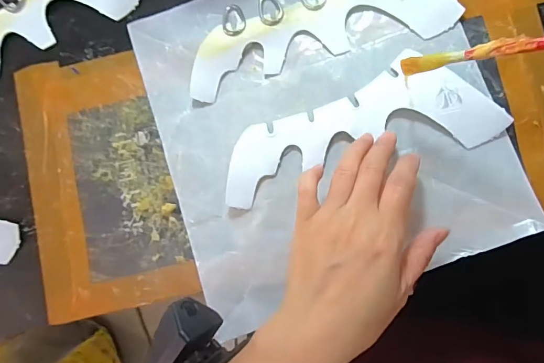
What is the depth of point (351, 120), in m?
0.314
